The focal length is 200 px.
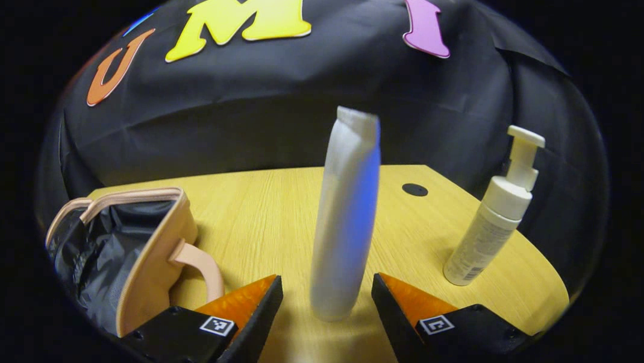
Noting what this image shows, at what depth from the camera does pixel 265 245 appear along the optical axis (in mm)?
208

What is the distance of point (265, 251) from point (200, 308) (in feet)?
0.430

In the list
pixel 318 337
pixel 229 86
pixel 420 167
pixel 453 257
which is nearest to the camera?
pixel 318 337

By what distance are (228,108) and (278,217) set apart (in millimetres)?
273

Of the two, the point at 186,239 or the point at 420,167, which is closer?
the point at 186,239

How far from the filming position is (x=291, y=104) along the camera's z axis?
0.355 m

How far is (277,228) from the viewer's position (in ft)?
0.777

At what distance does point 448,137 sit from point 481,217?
0.433m

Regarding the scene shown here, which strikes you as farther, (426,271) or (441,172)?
(441,172)

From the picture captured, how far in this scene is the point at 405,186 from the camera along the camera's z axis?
0.344m

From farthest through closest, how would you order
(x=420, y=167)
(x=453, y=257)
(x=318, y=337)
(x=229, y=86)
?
1. (x=420, y=167)
2. (x=229, y=86)
3. (x=453, y=257)
4. (x=318, y=337)

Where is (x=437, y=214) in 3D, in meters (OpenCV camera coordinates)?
(0.181, 0.057, 0.258)

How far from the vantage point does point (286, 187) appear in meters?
0.343

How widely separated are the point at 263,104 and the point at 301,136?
0.112 meters

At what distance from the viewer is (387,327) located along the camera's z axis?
76 mm

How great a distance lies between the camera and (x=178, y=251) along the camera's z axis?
13.0cm

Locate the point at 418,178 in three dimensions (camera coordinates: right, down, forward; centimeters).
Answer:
(21.5, -1.2, 38.8)

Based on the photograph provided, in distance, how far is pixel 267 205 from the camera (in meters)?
0.289

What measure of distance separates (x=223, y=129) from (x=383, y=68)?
14.81 inches

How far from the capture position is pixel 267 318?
0.084 meters

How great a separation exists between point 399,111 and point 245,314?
1.560 feet

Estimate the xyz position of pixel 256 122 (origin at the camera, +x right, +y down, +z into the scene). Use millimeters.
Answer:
(-134, -138, 359)

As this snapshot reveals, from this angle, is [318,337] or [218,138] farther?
[218,138]
